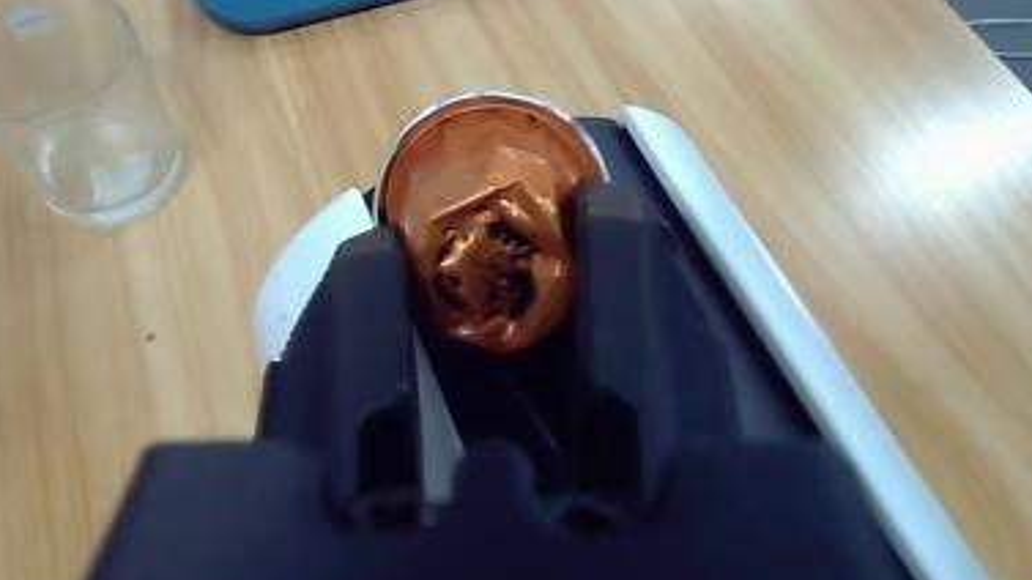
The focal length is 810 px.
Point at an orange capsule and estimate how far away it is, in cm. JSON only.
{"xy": [485, 242], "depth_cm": 11.3}
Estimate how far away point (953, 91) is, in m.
0.441
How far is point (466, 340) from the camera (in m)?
0.115
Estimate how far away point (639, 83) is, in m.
0.437
